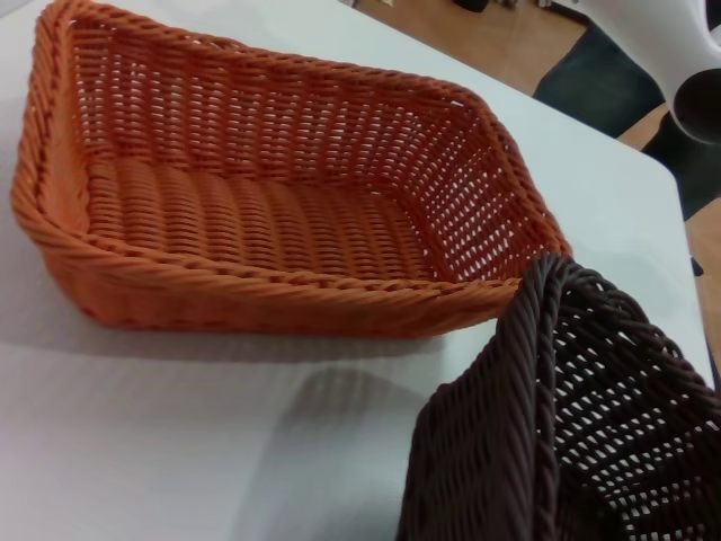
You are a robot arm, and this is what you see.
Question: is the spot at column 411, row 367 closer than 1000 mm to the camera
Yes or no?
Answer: yes

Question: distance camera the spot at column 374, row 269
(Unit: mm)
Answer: 510

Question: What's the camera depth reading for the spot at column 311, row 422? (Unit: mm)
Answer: 418

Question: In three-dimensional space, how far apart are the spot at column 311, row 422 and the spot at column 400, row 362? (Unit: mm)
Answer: 86

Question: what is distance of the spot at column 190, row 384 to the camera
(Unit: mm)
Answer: 405

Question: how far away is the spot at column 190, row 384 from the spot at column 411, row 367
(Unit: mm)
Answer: 153

